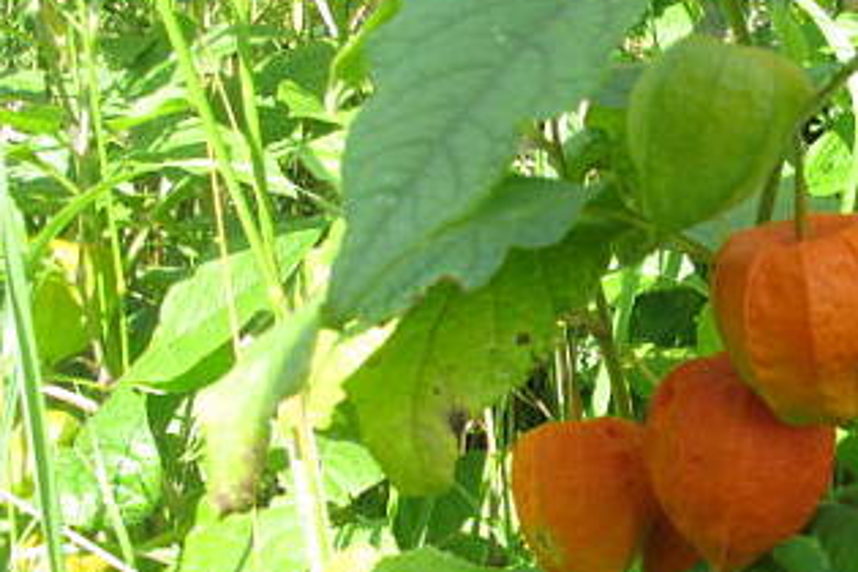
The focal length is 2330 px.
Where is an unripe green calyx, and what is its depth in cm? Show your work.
Location: (709, 126)
Opposite edges: (646, 216), (766, 50)
Apparent size = √((766 − 646)² + (216 − 50)²) = 205 px
Physical size ≈ 4.3 cm
Depth = focal length × physical size ÷ apparent size = 2330 × 4.3 ÷ 205 = 48.9 cm
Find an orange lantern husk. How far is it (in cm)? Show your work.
Location: (731, 464)
Opposite edges: (671, 371), (780, 540)
Apparent size = √((780 − 671)² + (540 − 371)²) = 201 px
Physical size ≈ 4.6 cm
Depth = focal length × physical size ÷ apparent size = 2330 × 4.6 ÷ 201 = 53.3 cm
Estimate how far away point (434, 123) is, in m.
0.458
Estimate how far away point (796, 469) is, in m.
0.539
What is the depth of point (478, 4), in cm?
47.7
